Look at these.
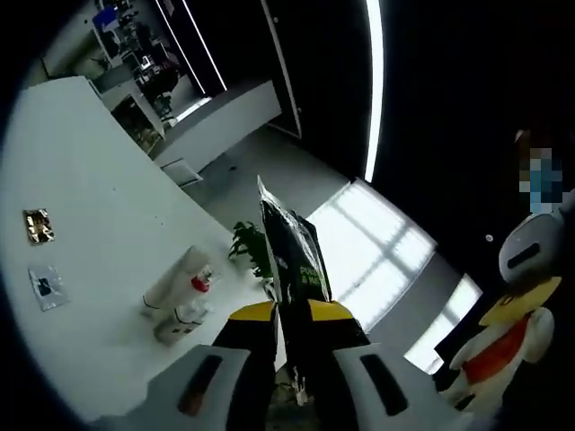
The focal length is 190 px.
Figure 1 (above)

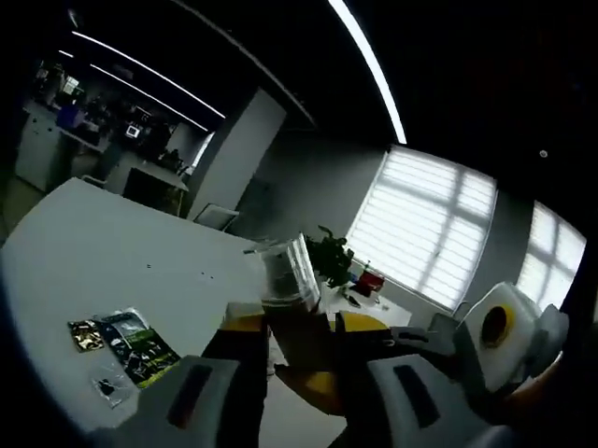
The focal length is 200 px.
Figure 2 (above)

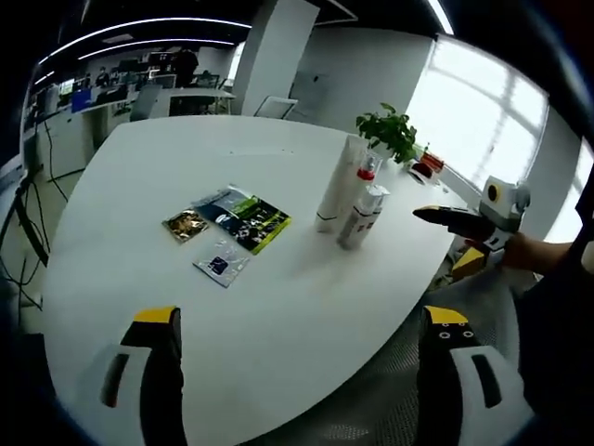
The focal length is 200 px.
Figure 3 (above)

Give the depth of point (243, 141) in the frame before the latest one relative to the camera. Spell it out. two hundred seventy-five centimetres
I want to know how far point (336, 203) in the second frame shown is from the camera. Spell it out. two hundred eighty-seven centimetres
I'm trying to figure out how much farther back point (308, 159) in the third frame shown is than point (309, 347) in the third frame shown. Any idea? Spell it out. forty-seven centimetres
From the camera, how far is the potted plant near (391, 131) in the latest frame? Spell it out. eighty-eight centimetres
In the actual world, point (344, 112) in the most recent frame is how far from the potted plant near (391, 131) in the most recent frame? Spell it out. two hundred seventeen centimetres
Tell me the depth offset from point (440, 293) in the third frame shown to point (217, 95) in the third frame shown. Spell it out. one hundred sixty centimetres
